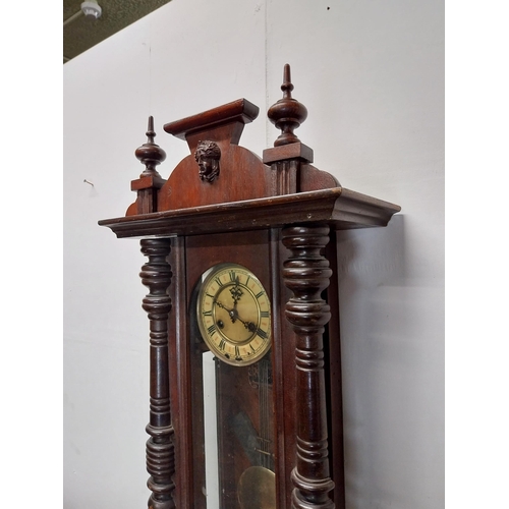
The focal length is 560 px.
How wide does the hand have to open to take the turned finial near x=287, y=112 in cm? 5.7 centimetres
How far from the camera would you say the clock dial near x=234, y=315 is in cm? 94.3 centimetres
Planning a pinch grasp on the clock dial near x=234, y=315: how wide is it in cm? 17.3 centimetres
